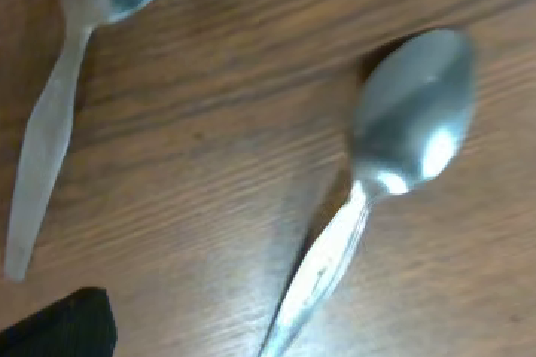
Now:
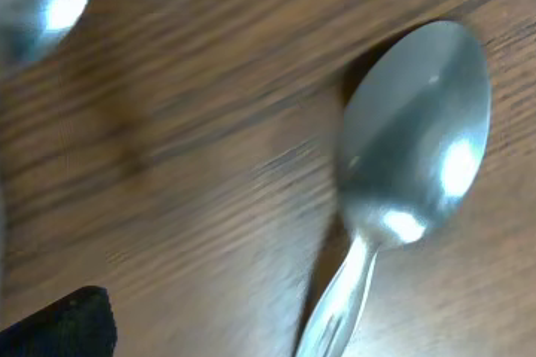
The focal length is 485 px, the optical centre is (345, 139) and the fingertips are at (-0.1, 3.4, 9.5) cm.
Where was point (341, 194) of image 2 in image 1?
[350, 153]
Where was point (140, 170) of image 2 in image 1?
[190, 115]
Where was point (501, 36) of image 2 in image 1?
[488, 48]
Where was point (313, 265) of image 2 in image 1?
[314, 213]
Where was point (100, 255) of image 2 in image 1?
[142, 183]
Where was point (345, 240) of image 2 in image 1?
[344, 196]
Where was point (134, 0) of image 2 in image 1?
out of view
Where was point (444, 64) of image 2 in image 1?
[444, 64]
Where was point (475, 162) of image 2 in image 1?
[457, 145]
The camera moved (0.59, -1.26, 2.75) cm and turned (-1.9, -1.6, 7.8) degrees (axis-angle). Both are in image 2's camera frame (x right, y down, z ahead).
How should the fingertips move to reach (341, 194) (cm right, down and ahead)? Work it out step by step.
Match in image 1: (350, 153)
Lens distortion: small
Corrected for the turn = (350, 153) rotated by (1.9, 1.6, -7.8) degrees = (364, 135)
Parallax in y = 135 − 194 = -59 px
Pixels from centre = 135 − 139 = -4 px
Depth = (focal length × move down − pixels from centre × move ahead) / parallax = (485 × (-1.26) − (-4) × 2.75) / (-59) = (-611.1 − (-11)) / (-59) = -600.1 / (-59) = 10.2 cm
Right of the camera = (x − centre x) × depth / focal length = (341 − 345) × 10.2 / 485 = -0.1 cm
Down from the camera = (y − centre y) × depth / focal length = (194 − 139) × 10.2 / 485 = 1.2 cm
From the fingertips = (right, down, depth) − fingertips = (-0.1, 1.2, 10.2) − (-0.1, 3.4, 9.5) = (0.0, -2.2, 0.7) cm
Between the fingers? no
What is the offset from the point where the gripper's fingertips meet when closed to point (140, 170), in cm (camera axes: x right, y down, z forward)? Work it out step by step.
Match in image 1: (190, 115)
Lens distortion: small
Corrected for the turn = (190, 115) rotated by (1.9, 1.6, -7.8) degrees = (202, 119)
Parallax in x = 202 − 140 = 62 px
Pixels from centre = 202 − 345 = -143 px
Depth = (focal length × move right − pixels from centre × move ahead) / parallax = (485 × 0.59 − (-143) × 2.75) / 62 = (286.15 − (-393.25)) / 62 = 679.4 / 62 = 11.0 cm
Right of the camera = (x − centre x) × depth / focal length = (140 − 345) × 11.0 / 485 = -4.6 cm
Down from the camera = (y − centre y) × depth / focal length = (170 − 139) × 11.0 / 485 = 0.7 cm
From the fingertips = (right, down, depth) − fingertips = (-4.6, 0.7, 11.0) − (-0.1, 3.4, 9.5) = (-4.5, -2.7, 1.5) cm
Between the fingers? no
